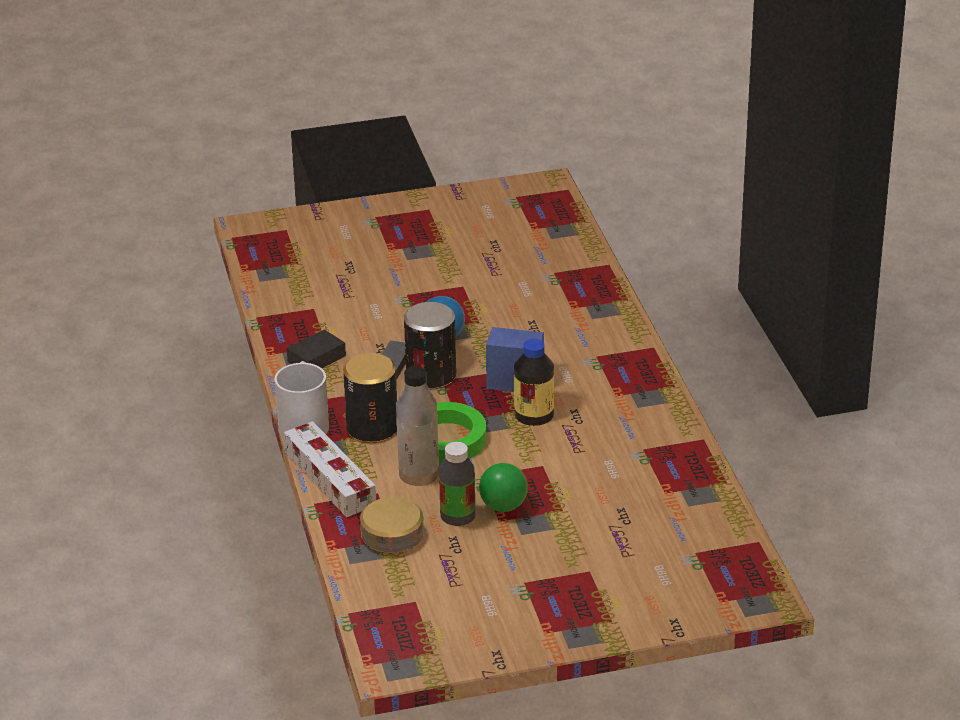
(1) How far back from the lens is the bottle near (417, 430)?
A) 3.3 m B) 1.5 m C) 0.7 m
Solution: A
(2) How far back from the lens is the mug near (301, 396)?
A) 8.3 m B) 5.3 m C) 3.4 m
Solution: C
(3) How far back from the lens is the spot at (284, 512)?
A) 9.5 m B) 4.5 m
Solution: B
